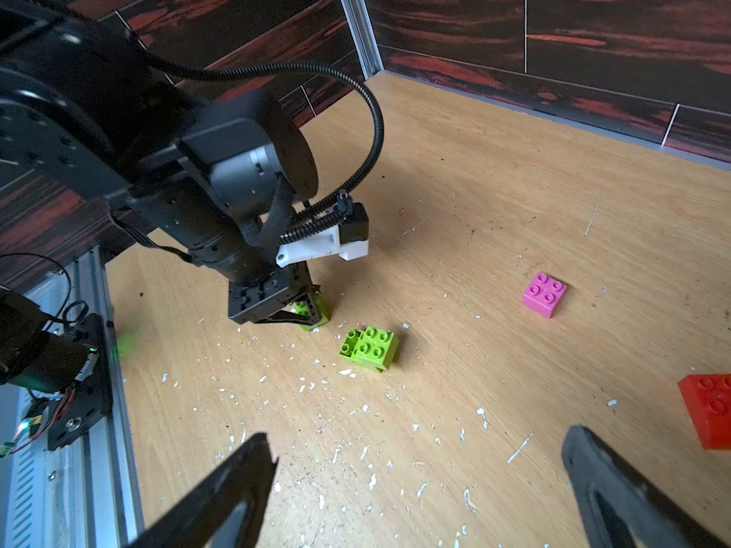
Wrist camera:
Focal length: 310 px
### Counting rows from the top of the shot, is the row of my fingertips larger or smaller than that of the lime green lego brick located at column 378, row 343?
Larger.

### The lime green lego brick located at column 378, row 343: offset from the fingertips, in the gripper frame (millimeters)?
35 millimetres to the left, 112 millimetres down and 185 millimetres forward.

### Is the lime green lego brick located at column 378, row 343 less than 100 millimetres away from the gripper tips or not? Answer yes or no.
No.

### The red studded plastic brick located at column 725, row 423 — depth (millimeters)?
223 millimetres.

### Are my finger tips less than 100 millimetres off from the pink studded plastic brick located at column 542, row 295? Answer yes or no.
No.

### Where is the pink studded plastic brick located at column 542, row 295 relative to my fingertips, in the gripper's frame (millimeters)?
132 millimetres to the right, 72 millimetres down and 207 millimetres forward.

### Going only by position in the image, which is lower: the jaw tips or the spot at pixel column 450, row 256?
The jaw tips.

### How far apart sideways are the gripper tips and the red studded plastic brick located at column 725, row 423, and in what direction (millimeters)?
227 millimetres to the right.

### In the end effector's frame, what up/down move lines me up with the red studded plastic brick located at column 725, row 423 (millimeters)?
104 millimetres down.

